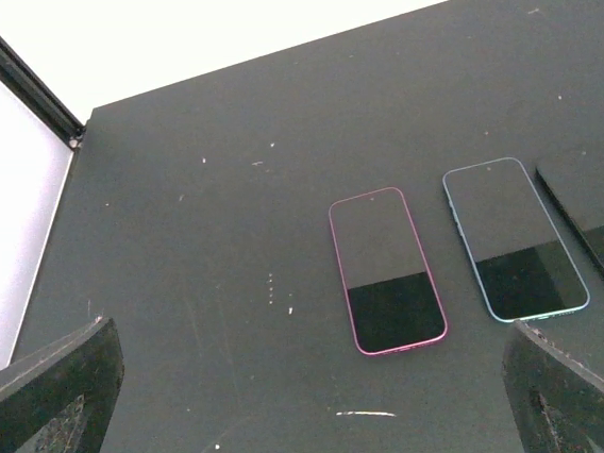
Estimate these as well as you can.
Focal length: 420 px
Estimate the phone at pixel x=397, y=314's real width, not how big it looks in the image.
0.073 m.
